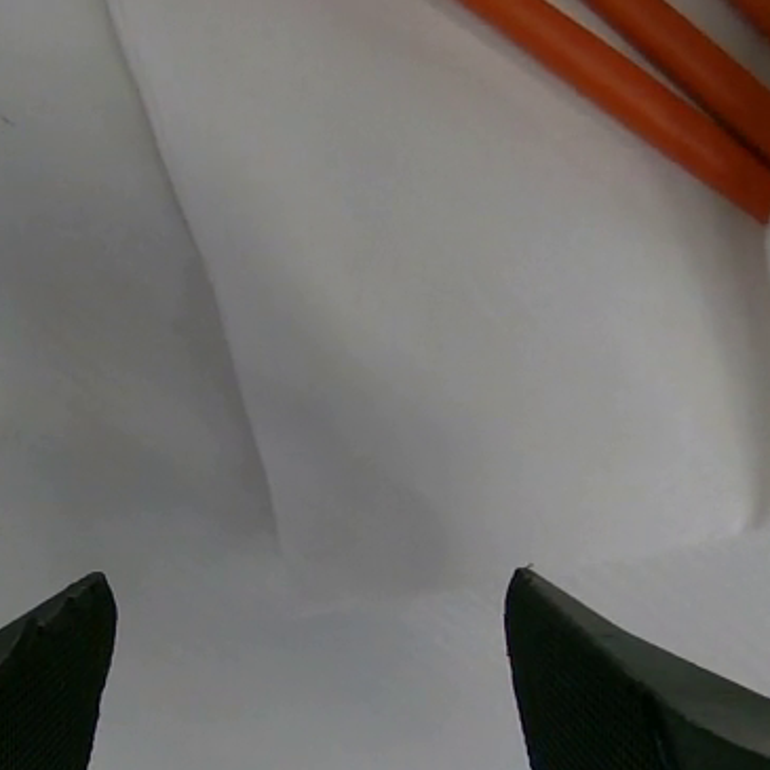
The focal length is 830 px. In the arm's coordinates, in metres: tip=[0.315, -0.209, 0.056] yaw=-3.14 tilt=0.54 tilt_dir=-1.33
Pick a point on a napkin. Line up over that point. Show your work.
Napkin: pixel (475, 317)
Spot straight below the gripper: (334, 501)
Offset right in the image ≈ 0.030 m
Offset up in the image ≈ 0.043 m
Image right, in the arm's axes = (cos(yaw), sin(yaw)) = (cos(-3.14), sin(-3.14)) = (-1.000, -0.002)
Image up, in the arm's axes = (-sin(yaw), cos(yaw)) = (0.002, -1.000)
Move = offset right × image right + offset up × image up = 0.030 × (-1.000, -0.002) + 0.043 × (0.002, -1.000) = (-0.030, -0.043) m
New position = tip + move = (0.315, -0.209) + (-0.030, -0.043) = (0.285, -0.252) m
Distance to move = √((-0.030)² + (-0.043)²) = 0.052 m
Lined up before moving (within 0.02 m)? 0.052 ≥ 0.02, so no
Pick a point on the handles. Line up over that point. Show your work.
Handles: pixel (623, 85)
Spot straight below the gripper: (334, 501)
Offset right in the image ≈ 0.054 m
Offset up in the image ≈ 0.086 m
Image right, in the arm's axes = (cos(yaw), sin(yaw)) = (cos(-3.14), sin(-3.14)) = (-1.000, -0.002)
Image up, in the arm's axes = (-sin(yaw), cos(yaw)) = (0.002, -1.000)
Move = offset right × image right + offset up × image up = 0.054 × (-1.000, -0.002) + 0.086 × (0.002, -1.000) = (-0.054, -0.086) m
New position = tip + move = (0.315, -0.209) + (-0.054, -0.086) = (0.261, -0.295) m
Distance to move = √((-0.054)² + (-0.086)²) = 0.102 m
Lined up before moving (within 0.02 m)? 0.102 ≥ 0.02, so no
